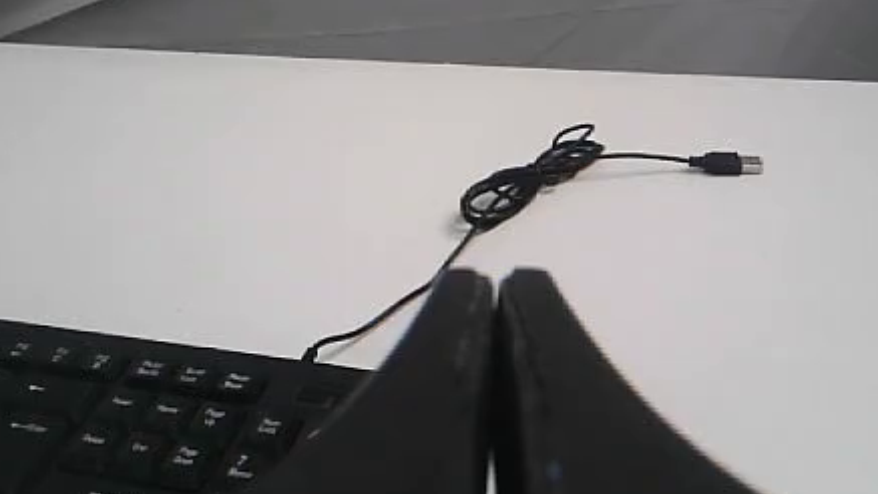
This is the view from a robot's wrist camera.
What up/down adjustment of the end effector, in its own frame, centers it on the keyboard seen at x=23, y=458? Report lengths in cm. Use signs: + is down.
15.6
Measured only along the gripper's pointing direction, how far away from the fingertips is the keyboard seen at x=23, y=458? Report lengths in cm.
18.0
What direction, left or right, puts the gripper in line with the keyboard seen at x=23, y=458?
left
